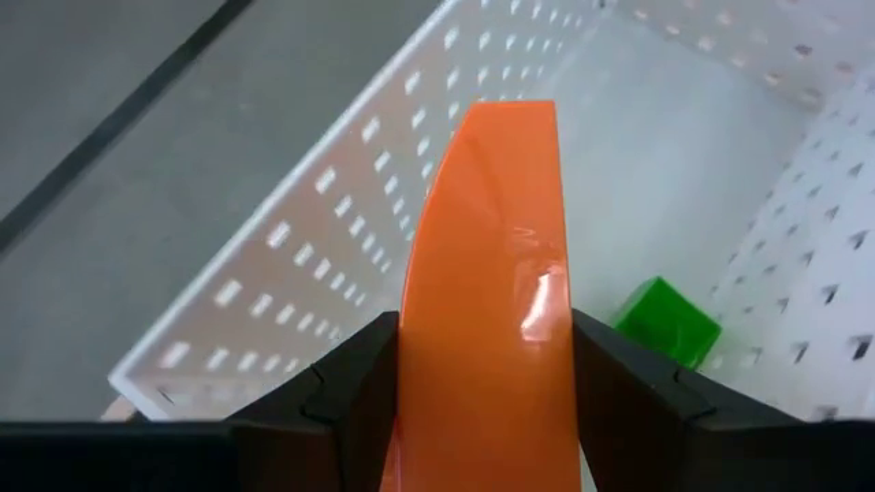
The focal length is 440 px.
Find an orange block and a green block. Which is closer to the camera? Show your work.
Orange block: pixel (479, 274), depth ~ 9.4 cm
Green block: pixel (666, 323), depth ~ 17.9 cm
Comparison: 9.4 < 17.9
Closer to the camera: orange block
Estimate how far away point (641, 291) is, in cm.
19.1
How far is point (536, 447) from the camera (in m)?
0.09
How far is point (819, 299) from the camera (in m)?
0.13
